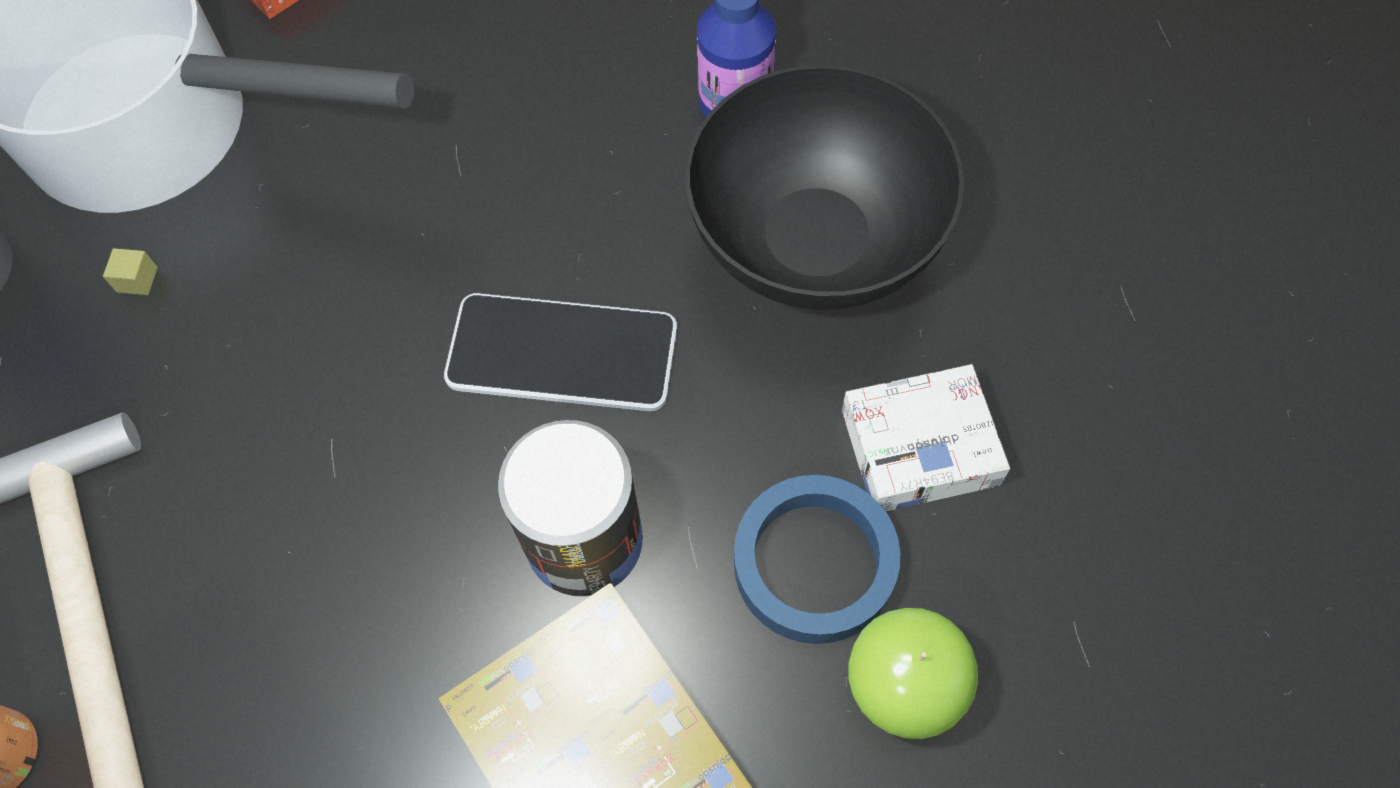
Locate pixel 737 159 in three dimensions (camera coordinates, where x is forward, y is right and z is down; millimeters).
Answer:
(864, 26, -165)

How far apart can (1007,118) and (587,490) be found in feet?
1.49

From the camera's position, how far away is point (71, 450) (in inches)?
30.75

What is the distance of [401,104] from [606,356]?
0.683 feet

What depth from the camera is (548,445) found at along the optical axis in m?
0.69

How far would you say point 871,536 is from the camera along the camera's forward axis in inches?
29.99

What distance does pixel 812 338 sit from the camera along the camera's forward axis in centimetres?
83.4

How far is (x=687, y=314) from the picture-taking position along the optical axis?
0.84m

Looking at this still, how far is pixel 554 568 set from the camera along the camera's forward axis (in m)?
0.71

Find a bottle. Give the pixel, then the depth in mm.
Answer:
(732,48), 835 mm

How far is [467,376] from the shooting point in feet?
2.68

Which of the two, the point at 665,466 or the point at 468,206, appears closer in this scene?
the point at 665,466

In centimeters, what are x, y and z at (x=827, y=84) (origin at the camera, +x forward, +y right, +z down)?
(85.3, 8.9, -21.5)

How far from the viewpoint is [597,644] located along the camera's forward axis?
0.72m

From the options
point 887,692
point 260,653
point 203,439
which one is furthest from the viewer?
point 203,439

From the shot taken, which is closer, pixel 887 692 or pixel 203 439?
pixel 887 692

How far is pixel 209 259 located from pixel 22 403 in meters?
0.15

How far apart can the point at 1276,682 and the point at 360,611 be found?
0.56m
